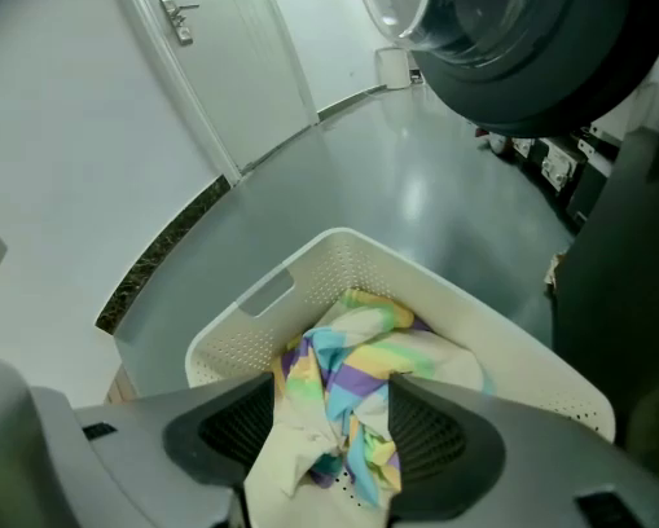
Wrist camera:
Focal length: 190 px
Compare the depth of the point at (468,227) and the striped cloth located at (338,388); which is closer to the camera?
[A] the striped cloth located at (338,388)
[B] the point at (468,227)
A
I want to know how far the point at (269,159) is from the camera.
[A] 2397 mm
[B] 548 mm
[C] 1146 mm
C
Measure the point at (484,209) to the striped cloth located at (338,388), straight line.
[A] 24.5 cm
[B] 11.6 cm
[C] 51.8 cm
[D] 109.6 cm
C
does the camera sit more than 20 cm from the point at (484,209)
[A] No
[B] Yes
B
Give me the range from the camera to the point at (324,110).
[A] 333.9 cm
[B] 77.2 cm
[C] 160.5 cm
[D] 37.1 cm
C
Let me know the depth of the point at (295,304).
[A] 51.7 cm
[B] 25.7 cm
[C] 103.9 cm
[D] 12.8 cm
B
